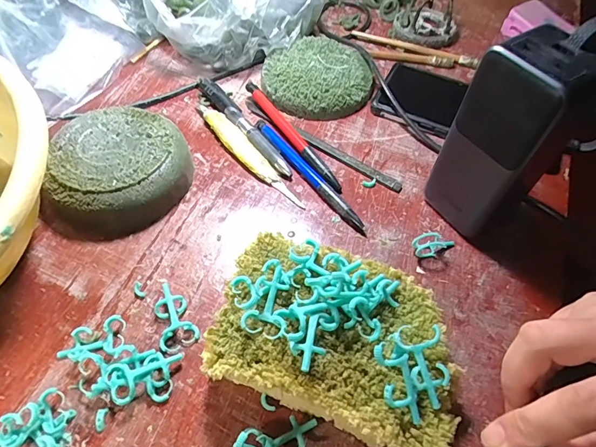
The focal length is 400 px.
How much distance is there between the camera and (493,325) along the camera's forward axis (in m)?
0.26

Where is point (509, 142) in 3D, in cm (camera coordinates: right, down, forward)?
(12.2, -4.7, 23.0)

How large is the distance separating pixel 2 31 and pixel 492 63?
429mm

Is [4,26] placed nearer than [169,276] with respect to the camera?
No

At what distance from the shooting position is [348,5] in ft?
1.64

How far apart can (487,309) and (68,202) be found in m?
0.30

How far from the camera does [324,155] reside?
1.131 ft

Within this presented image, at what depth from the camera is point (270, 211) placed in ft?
1.02

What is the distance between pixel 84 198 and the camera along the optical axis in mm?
274

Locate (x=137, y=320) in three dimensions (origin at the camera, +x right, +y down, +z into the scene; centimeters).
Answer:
(-10.3, 6.3, 25.6)

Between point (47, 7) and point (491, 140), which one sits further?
point (47, 7)

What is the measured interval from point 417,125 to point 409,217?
10.2 centimetres

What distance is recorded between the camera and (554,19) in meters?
0.48

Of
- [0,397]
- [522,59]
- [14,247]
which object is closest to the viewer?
[522,59]

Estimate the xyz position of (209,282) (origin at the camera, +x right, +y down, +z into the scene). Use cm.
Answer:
(-6.1, 4.0, 27.3)

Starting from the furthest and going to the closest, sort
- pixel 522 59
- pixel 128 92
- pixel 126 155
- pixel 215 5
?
pixel 128 92
pixel 215 5
pixel 126 155
pixel 522 59

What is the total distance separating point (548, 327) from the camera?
0.20 m

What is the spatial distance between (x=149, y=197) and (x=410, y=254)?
0.19m

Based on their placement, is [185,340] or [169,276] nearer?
[185,340]

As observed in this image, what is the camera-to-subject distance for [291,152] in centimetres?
33.8

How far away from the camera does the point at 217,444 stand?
21.7 cm

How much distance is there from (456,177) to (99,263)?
25.7 cm

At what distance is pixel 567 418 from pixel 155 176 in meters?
0.28
